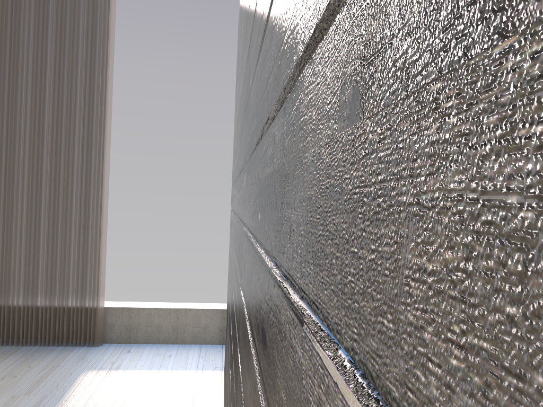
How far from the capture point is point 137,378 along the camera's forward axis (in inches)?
108

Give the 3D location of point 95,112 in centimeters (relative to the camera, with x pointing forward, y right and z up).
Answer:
(327, -122, 63)

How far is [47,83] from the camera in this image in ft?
10.6

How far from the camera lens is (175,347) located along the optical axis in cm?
332

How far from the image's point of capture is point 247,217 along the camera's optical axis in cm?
80

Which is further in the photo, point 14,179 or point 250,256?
point 14,179

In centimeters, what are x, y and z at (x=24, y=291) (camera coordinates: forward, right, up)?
(321, -169, -60)

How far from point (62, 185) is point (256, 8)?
112 inches

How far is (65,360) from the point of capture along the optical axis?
298cm

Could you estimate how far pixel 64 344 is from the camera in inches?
127

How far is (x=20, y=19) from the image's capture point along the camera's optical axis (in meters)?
3.20

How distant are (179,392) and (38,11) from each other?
2661 millimetres

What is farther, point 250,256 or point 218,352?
point 218,352

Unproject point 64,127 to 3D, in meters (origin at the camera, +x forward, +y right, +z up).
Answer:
(3.22, -1.42, 0.52)

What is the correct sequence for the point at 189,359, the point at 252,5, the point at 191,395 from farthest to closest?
the point at 189,359 → the point at 191,395 → the point at 252,5

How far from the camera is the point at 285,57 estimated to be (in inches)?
13.5

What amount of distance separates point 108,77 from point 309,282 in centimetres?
338

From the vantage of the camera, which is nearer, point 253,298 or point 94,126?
point 253,298

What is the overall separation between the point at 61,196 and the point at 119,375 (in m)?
1.30

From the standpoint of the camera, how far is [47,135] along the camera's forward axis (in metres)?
3.21

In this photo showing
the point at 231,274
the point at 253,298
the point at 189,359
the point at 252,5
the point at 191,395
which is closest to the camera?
the point at 253,298

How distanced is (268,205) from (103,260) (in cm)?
311

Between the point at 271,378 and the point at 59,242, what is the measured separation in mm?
3233
